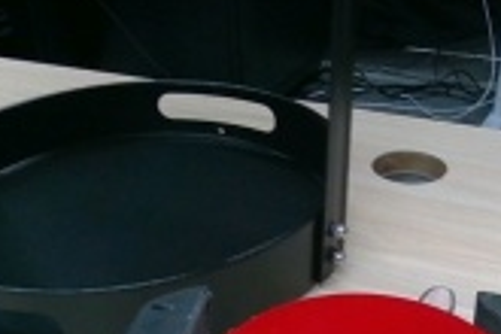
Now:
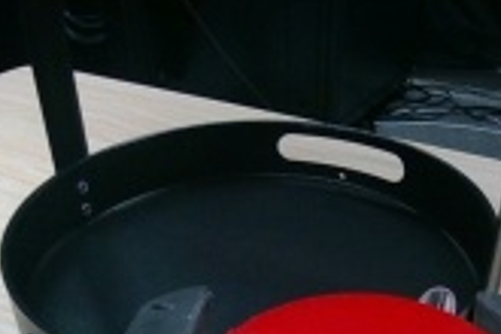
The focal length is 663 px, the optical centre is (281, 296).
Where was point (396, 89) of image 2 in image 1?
[311, 71]
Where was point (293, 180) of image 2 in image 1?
[177, 138]
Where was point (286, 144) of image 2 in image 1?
[166, 103]
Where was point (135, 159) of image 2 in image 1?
[18, 122]
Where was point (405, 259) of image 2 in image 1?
[276, 198]
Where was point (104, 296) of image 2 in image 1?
out of view
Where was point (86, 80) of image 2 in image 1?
out of view
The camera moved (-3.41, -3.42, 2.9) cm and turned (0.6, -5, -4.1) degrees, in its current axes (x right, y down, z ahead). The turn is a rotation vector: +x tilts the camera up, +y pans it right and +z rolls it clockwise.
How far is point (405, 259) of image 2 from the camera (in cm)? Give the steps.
In image 1: (276, 198)
Lens distortion: small
Without the rotation = (276, 198) rotated by (-0.6, 5, 4.1) degrees = (341, 207)
Parallax in x = 341 − 405 = -64 px
Pixels from centre = 341 − 281 = 60 px
Depth = (focal length × move right − pixels from centre × move ahead) / parallax = (663 × (-3.41) − 60 × 2.9) / (-64) = (-2260.83 − 174) / (-64) = -2434.83 / (-64) = 38.0 cm
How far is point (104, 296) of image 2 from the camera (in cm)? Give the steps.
In image 1: out of view, so can't triangulate
Depth ≈ 35.4 cm
